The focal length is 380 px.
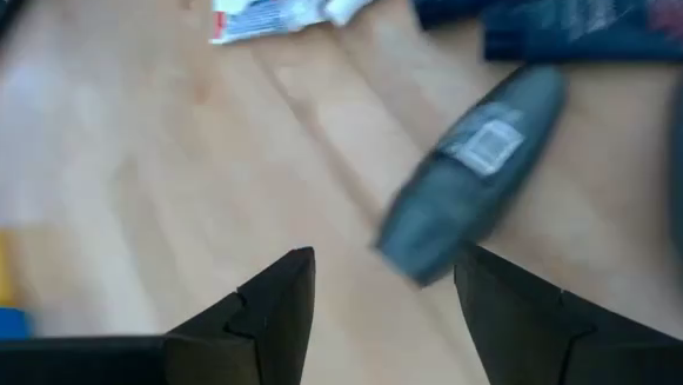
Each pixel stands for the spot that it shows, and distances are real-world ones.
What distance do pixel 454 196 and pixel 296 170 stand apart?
0.117m

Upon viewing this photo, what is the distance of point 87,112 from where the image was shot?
363 millimetres

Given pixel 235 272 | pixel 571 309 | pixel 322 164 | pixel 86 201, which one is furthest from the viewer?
pixel 86 201

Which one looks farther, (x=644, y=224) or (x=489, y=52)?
(x=489, y=52)

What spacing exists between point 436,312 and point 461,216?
0.214 feet

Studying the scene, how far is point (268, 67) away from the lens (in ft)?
0.863

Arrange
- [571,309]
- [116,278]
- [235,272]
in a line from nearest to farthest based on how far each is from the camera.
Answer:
[571,309], [235,272], [116,278]

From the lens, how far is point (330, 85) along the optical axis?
0.238m

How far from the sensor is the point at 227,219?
26.6 cm

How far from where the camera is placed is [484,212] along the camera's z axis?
156 mm

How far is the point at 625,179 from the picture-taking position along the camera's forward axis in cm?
16.2

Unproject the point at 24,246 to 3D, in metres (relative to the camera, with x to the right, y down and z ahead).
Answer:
(-0.325, 0.055, 0.392)

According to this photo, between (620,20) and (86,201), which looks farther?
(86,201)

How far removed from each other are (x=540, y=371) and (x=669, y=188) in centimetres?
13.9

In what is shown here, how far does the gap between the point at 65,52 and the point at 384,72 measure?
0.364 metres

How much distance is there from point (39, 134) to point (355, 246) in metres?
0.385

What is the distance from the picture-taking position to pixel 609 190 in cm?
16.5

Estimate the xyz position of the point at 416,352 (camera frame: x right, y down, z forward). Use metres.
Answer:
(0.039, 0.083, 0.197)

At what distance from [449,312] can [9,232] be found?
0.462 meters

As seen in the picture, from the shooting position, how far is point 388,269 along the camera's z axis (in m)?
0.209

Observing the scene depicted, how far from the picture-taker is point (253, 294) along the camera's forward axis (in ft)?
0.243

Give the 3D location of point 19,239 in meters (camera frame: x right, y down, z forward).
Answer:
(-0.335, 0.049, 0.397)
